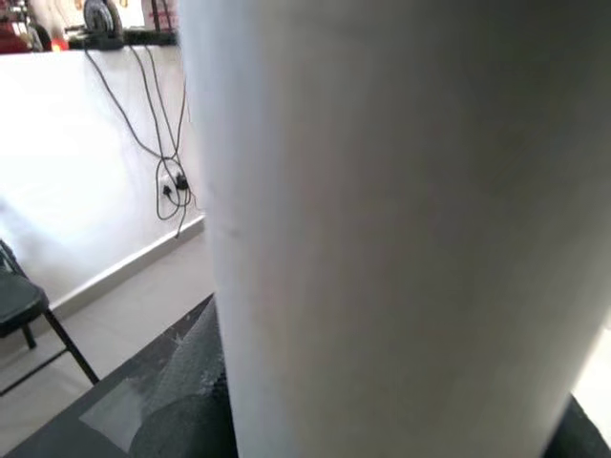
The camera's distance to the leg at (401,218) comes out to 0.046 meters.
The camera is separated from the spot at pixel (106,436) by 0.221 meters.
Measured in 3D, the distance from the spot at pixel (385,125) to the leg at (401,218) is 0.011 meters.
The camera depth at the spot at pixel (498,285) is 0.050 meters.
